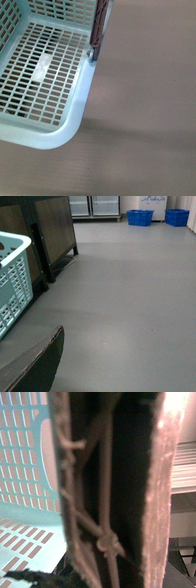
do i go right to grab the basket @ column 6, row 290? Return a boolean.
false
Ignoring left-right and up-down, how far ahead of the fingers along the gripper's axis is the basket @ column 6, row 290? [mm]
254 mm
